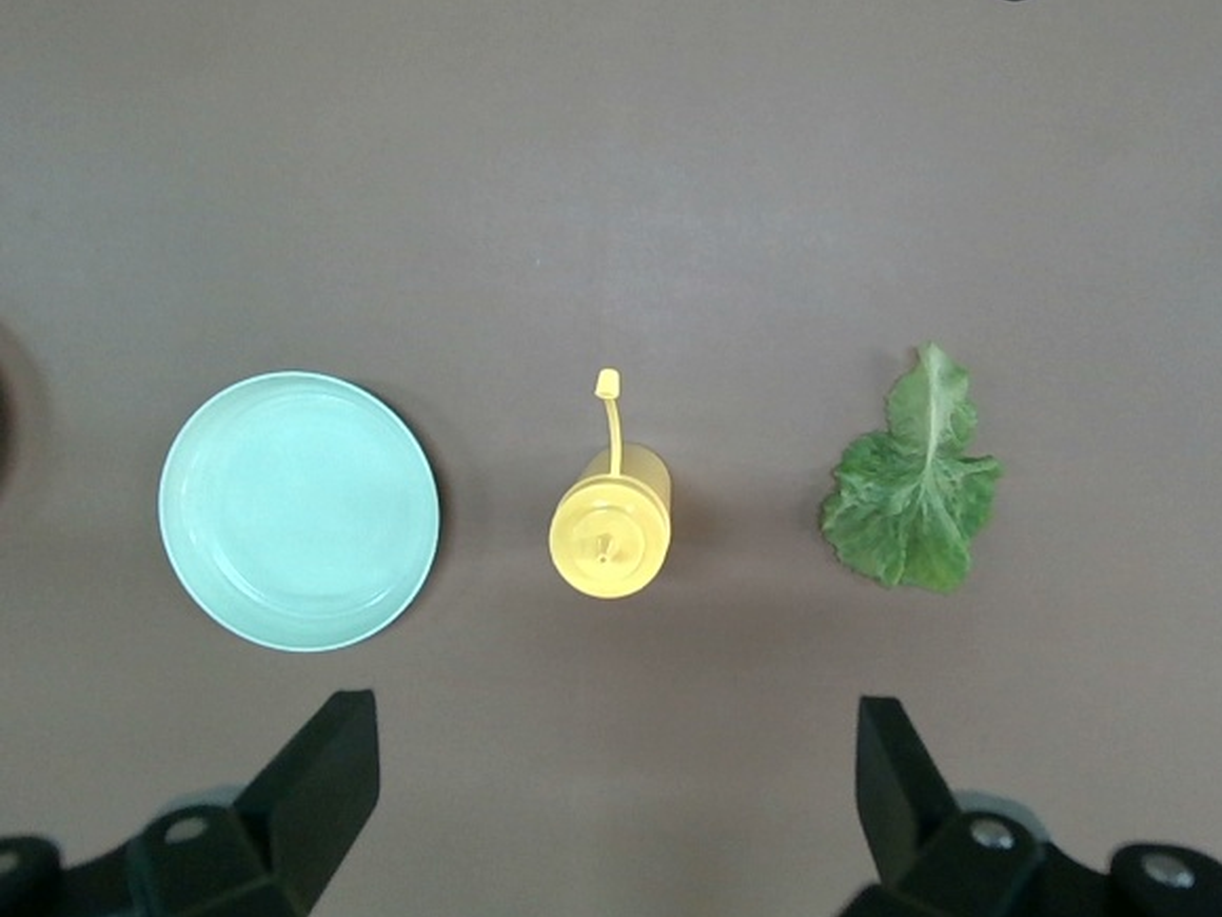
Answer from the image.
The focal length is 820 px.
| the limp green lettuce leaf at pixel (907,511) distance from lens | 56.6 centimeters |
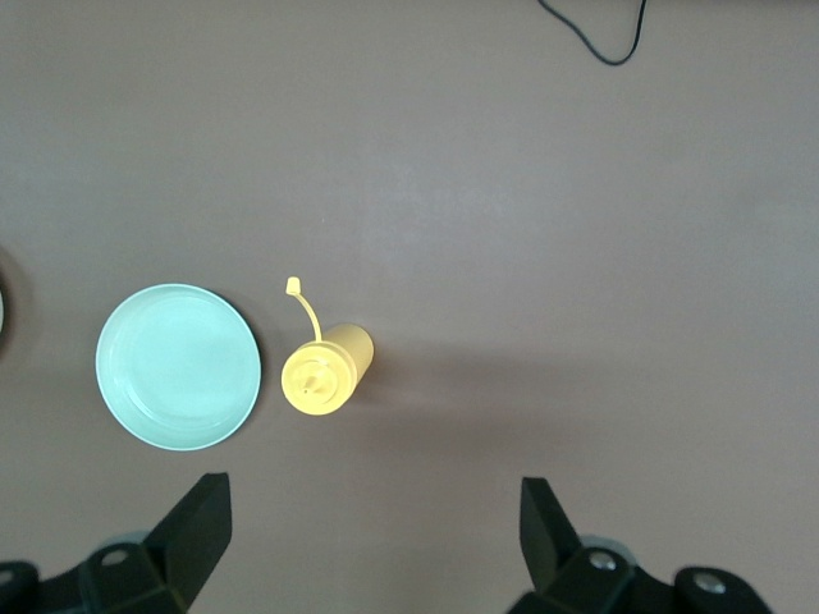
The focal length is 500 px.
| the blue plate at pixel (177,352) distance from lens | 59.4 centimeters |
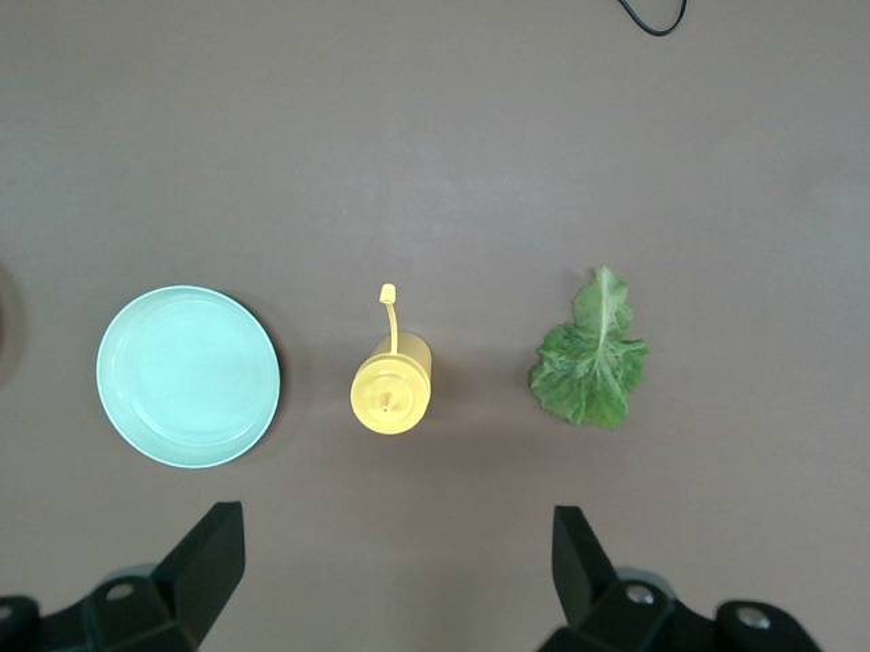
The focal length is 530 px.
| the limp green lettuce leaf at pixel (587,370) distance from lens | 55.6 centimeters |
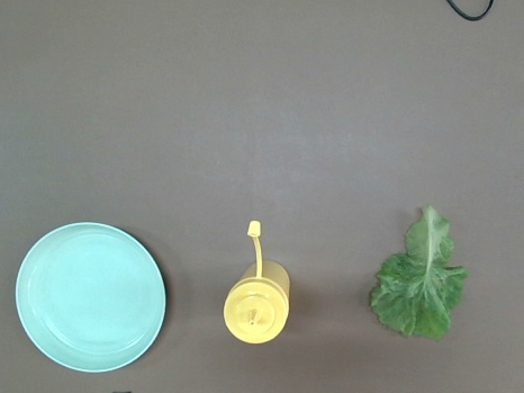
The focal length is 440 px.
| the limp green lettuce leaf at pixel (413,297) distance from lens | 56.4 centimeters |
